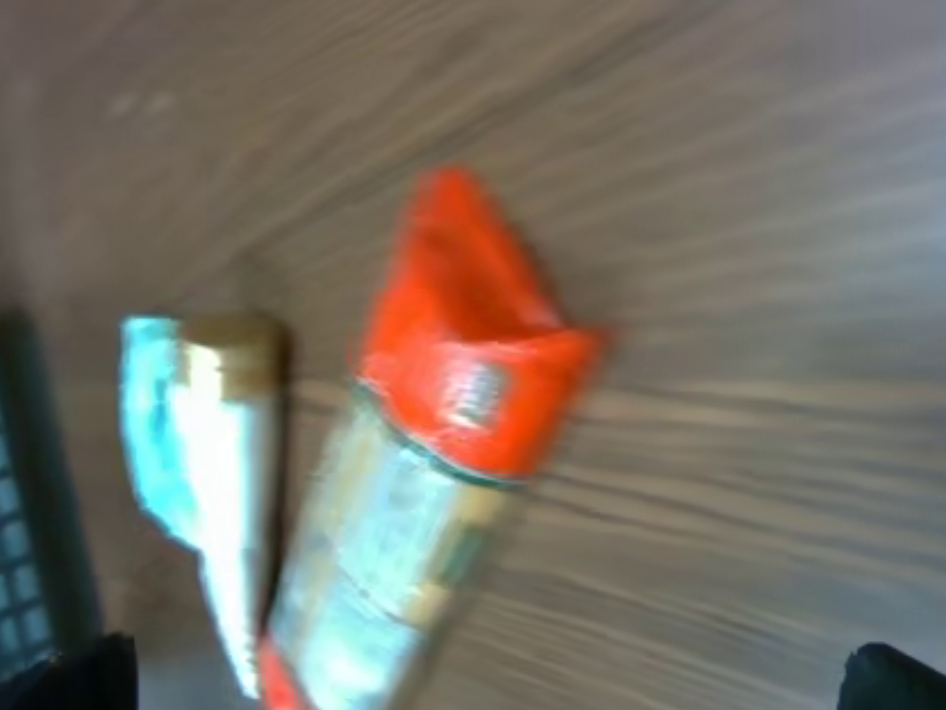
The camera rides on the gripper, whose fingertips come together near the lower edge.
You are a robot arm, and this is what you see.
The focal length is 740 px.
Distance the end effector must still advance to draw even with the long orange-red packet at (412,492)? [centimetres]

15.0

Say whether the arm needs to shift left or right to align with the long orange-red packet at (412,492).

left

